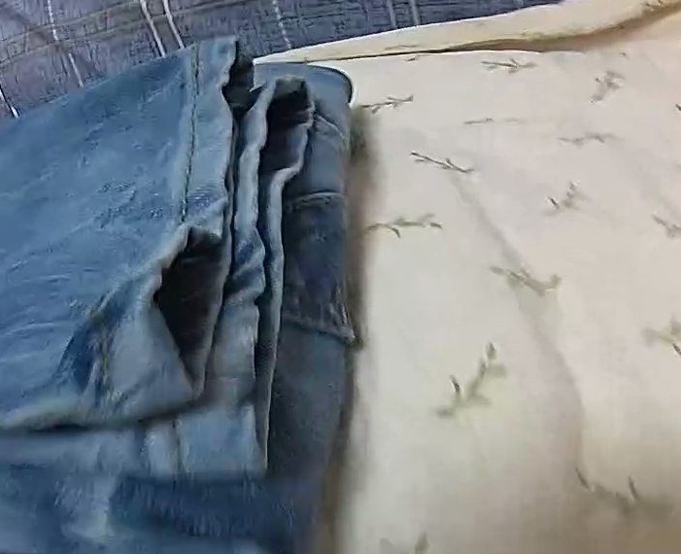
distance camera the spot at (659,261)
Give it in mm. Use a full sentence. The z-distance from the camera to the spot at (659,261) is 189 millimetres.
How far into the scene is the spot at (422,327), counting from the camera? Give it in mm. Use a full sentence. In camera coordinates, the spot at (422,327) has a depth of 185 millimetres.
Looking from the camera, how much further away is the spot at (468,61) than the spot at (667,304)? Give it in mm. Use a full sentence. With the spot at (667,304) set to zero depth, the spot at (468,61) sits at 144 millimetres.
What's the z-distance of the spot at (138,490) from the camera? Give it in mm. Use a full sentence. The z-distance from the camera to the spot at (138,490) is 109 millimetres.
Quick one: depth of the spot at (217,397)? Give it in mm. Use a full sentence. From where the picture was taken, the spot at (217,397) is about 110 millimetres away.
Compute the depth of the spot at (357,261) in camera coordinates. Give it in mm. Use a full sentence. The spot at (357,261) is at a depth of 212 millimetres.
